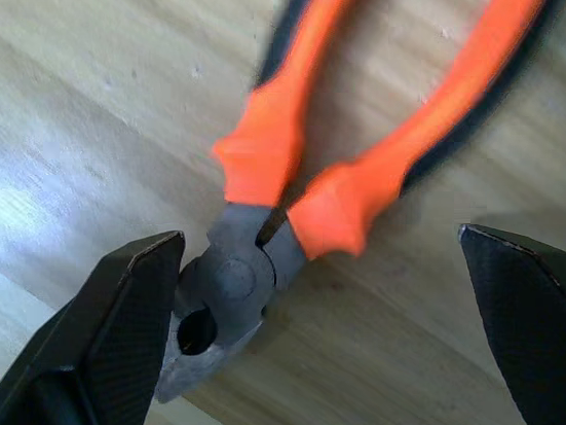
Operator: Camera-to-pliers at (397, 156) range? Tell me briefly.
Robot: Close to 9.4cm.
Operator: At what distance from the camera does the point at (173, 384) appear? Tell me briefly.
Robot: Around 9.8cm.
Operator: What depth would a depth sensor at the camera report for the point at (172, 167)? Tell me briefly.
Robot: The depth is 10.9cm.
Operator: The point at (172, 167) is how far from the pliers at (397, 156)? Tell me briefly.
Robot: Roughly 5.8cm.
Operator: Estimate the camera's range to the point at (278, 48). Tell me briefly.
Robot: 9.5cm, roughly.
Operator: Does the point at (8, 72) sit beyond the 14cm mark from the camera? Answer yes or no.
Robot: No
